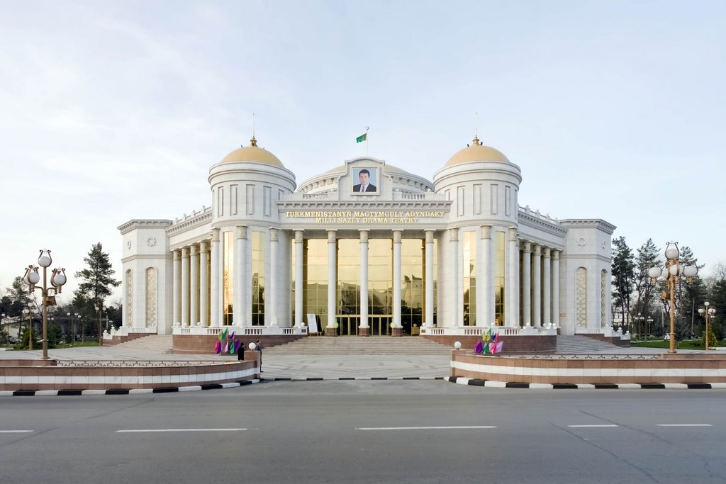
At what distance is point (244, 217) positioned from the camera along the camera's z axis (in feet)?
147

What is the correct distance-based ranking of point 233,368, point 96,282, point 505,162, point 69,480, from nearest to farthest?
point 69,480, point 233,368, point 505,162, point 96,282

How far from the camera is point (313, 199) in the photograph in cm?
4644

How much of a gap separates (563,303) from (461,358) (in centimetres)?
3962

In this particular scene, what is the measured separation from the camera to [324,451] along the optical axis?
9.32m

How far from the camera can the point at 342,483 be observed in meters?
7.48

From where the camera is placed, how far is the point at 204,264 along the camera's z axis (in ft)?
168

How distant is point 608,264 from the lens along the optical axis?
59.4 metres

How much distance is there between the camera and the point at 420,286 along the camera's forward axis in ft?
163

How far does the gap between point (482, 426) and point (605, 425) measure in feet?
8.67

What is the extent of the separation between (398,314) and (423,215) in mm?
8790

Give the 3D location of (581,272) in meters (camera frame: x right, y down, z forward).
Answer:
(23.05, 3.22, 57.69)

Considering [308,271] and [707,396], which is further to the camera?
[308,271]

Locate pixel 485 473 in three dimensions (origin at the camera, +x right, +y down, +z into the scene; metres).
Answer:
(1.78, 3.37, 7.96)

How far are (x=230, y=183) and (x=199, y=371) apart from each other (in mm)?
27633

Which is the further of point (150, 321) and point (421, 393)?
point (150, 321)

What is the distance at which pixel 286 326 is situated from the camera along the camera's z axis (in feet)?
152

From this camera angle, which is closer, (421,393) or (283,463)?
(283,463)

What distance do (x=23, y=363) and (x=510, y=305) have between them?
3476cm

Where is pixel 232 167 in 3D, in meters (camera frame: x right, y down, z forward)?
(-10.67, -6.11, 44.75)

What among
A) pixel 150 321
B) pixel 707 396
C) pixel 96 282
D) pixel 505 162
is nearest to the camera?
pixel 707 396

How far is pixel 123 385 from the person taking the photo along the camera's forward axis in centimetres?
1831

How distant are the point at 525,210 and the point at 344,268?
18.0 m
